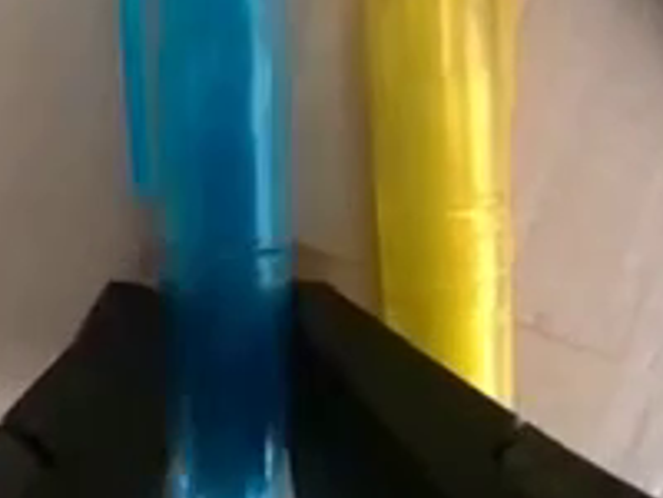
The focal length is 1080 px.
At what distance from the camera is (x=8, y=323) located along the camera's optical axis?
0.087 m

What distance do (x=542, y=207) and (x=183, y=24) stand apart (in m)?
0.035

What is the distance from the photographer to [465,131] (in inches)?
3.56

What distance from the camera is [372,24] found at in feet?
0.292

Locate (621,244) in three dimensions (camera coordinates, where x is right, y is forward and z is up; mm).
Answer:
(25, 100, 1)

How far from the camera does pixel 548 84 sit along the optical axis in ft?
0.312

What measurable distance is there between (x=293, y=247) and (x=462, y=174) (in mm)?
15

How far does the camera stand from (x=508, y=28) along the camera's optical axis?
91 millimetres

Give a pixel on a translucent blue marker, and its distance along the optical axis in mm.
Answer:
(203,310), 90 mm

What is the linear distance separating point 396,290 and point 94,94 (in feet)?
0.101

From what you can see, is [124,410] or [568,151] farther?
[568,151]

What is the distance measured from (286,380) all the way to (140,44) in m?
0.032

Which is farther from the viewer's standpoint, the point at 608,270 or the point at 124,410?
the point at 608,270

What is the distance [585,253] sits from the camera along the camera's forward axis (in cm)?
10.0

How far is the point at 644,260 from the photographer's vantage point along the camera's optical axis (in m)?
0.101

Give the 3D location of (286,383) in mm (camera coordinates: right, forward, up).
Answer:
(-4, 96, -12)

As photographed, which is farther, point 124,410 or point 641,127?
point 641,127

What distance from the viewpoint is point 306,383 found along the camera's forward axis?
92mm
